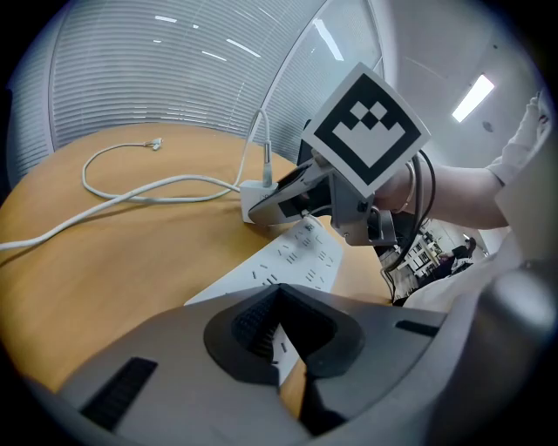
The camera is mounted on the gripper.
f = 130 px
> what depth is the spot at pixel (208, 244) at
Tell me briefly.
The spot at pixel (208, 244) is at a depth of 139 mm.
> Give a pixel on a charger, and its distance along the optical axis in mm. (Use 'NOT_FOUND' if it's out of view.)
(254, 192), 163 mm
